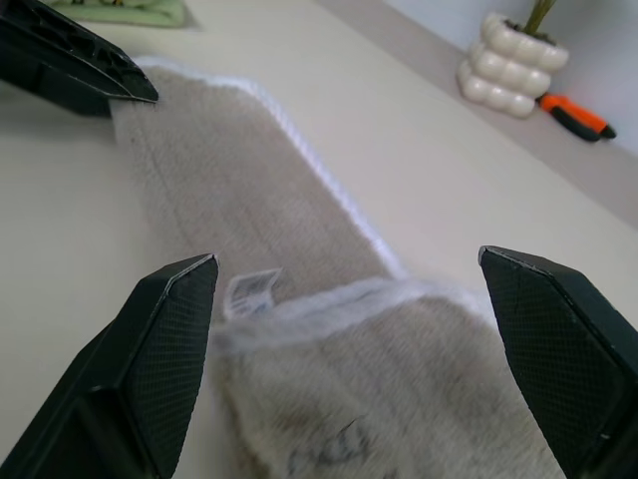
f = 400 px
Prompt: Depth of pixel (301,131) from the viewer?
(A) 0.252 m
(B) 0.136 m
Response: (A)

Prompt: I want the one farther from the camera, pixel (467,454) or pixel (259,232).
(A) pixel (259,232)
(B) pixel (467,454)
Response: (A)

Prompt: Check if pixel (37,84) is closer to camera than pixel (561,307).
(A) No
(B) Yes
Response: (A)

Prompt: At what distance from the camera does pixel (520,332) appear?
(A) 0.008 m
(B) 0.017 m
(C) 0.082 m
(D) 0.038 m
Response: (C)

Prompt: What's the camera's distance to pixel (127,73)?
(A) 0.091 m
(B) 0.430 m
(C) 0.198 m
(D) 0.042 m
Response: (C)

Prompt: If I drew a straight line from pixel (561,307) to pixel (301,131), how long would it be?
(A) 0.411 m
(B) 0.104 m
(C) 0.207 m
Response: (C)

